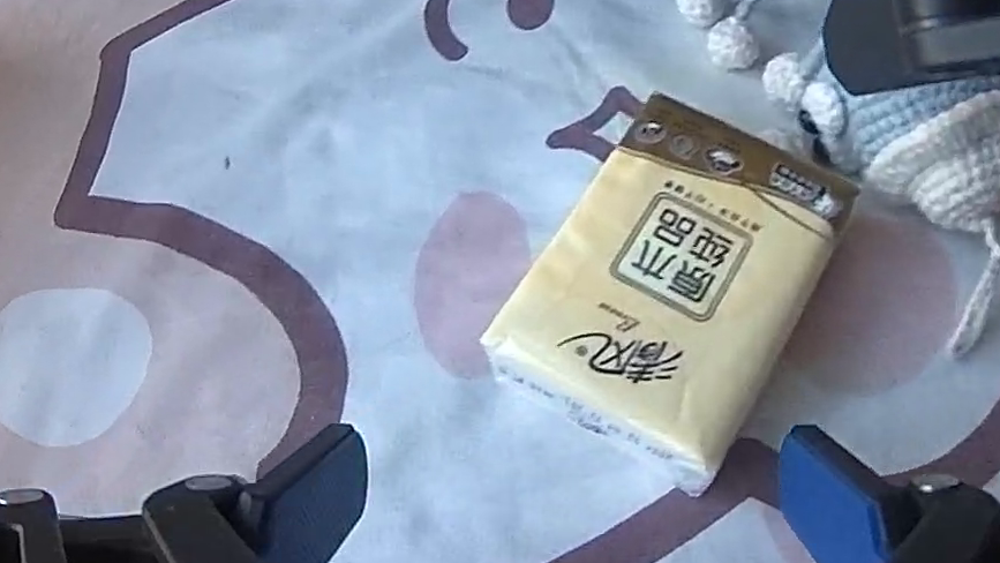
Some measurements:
Horizontal position check: is the yellow tissue pack at <649, 323> right or left of the cartoon bear cloth at <265, 58> in the image?
=> Right.
Is the yellow tissue pack at <649, 323> narrow enough for a parallel gripper with a 7.6 centimeters stroke? (Y/N)
=> Y.
which way does the cartoon bear cloth at <265, 58> move in the image to get to the yellow tissue pack at <649, 323>, up or down?
=> Down.
